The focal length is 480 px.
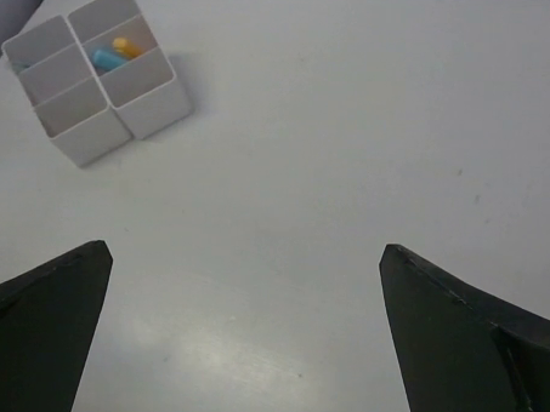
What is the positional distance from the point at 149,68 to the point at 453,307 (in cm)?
61.2

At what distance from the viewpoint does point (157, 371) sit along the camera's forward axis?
505mm

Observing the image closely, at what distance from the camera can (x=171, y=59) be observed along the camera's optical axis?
0.738 m

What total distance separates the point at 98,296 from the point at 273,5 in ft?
2.299

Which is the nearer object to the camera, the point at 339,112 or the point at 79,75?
the point at 339,112

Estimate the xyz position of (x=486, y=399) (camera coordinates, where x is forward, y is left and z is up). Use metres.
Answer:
(0.082, -0.036, -0.033)

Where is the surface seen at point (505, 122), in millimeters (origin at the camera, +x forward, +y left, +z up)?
(560, -270, 98)

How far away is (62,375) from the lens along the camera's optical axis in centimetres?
11.7

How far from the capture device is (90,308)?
0.135 m

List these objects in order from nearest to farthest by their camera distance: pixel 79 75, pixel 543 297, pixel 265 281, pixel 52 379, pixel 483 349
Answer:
pixel 483 349, pixel 52 379, pixel 543 297, pixel 265 281, pixel 79 75

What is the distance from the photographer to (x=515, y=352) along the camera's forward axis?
7.3cm

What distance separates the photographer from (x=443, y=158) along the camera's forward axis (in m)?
0.556

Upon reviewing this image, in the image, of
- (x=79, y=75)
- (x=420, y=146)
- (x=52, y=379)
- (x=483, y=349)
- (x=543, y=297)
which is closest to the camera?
(x=483, y=349)

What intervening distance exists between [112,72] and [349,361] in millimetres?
457

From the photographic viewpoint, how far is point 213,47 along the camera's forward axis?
732mm

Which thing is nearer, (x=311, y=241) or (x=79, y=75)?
(x=311, y=241)

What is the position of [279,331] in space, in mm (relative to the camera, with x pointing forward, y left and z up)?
(498, -5, -130)

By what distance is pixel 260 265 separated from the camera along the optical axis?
0.538m

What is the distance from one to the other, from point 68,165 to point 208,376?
37.5 cm

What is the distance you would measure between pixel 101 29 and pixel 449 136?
490 mm

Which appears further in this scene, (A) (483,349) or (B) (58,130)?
(B) (58,130)

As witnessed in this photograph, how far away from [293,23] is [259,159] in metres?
0.249

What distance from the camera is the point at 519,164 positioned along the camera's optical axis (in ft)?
1.744
